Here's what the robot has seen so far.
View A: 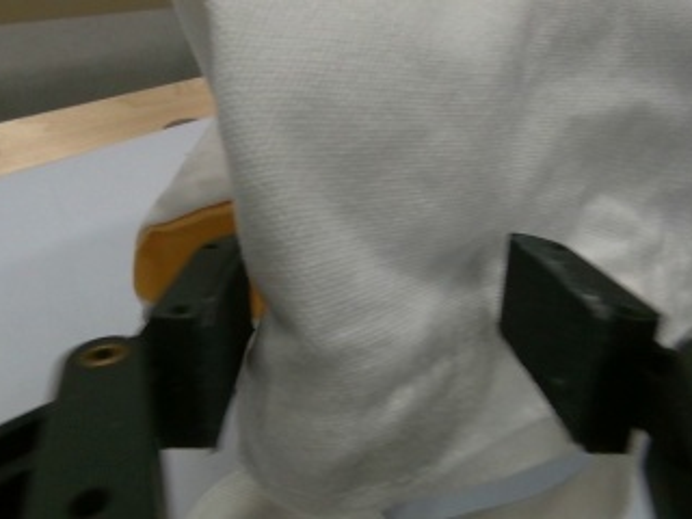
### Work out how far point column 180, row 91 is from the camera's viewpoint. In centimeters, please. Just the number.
43.5

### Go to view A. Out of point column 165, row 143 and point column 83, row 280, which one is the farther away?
point column 165, row 143

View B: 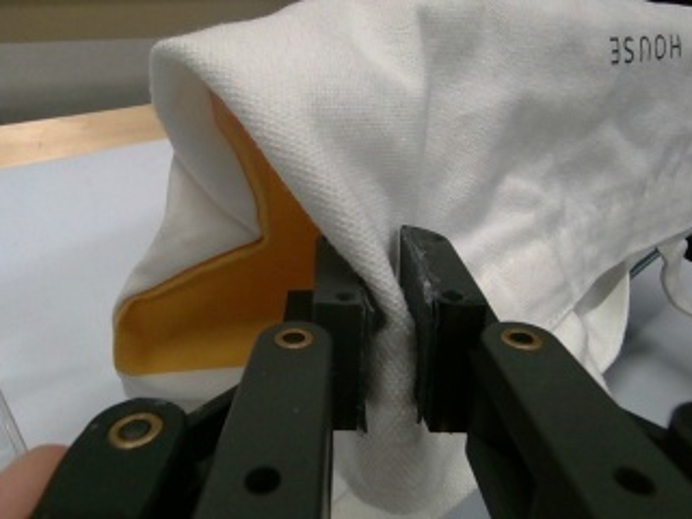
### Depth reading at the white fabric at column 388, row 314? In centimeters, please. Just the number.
9.1

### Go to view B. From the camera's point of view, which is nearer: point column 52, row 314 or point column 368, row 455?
point column 368, row 455

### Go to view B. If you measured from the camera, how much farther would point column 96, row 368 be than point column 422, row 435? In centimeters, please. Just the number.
12.6

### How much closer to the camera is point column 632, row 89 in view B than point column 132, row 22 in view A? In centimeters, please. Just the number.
191.0

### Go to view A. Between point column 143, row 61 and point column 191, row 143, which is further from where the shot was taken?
point column 143, row 61

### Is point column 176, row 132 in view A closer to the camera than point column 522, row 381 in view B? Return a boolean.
false

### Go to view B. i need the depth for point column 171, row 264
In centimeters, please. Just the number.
14.1

